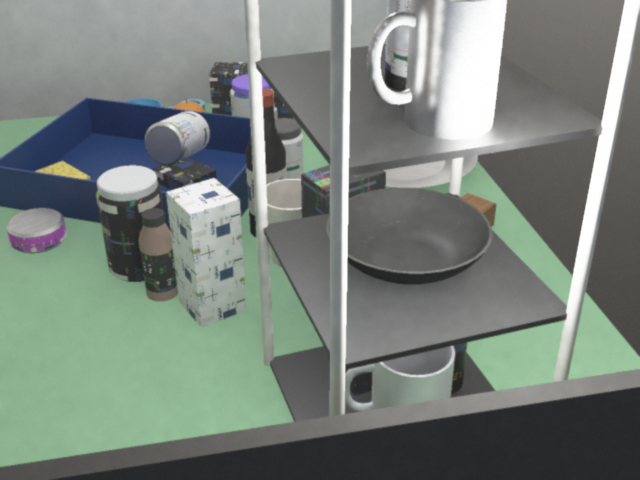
the bowl near (413, 235) distance from lens ... 0.907 m
further back: the can near (177, 138) or the spot at (422, 45) ... The can near (177, 138)
est. distance the box near (207, 251) to the spot at (422, 45) ... 0.491 m
the spot at (174, 48) or the box near (207, 251) in front ... The box near (207, 251)
